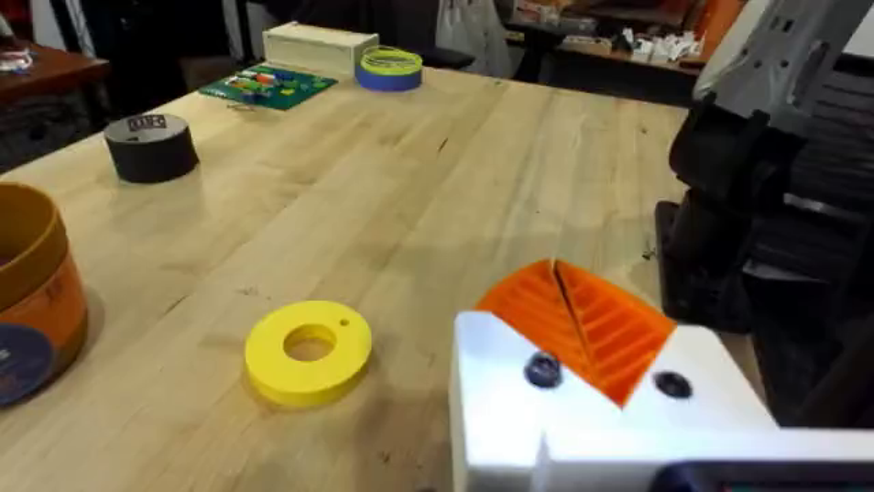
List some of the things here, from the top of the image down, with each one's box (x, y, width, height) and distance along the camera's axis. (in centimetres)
yellow ring: [361, 45, 62, 30]; 88.2 cm
blue and yellow tape roll: [355, 46, 68, 46]; 85.1 cm
green circuit board: [198, 66, 139, 45]; 81.8 cm
black tape roll: [104, 115, 95, 68]; 53.6 cm
yellow ring: [244, 301, 127, 105]; 32.8 cm

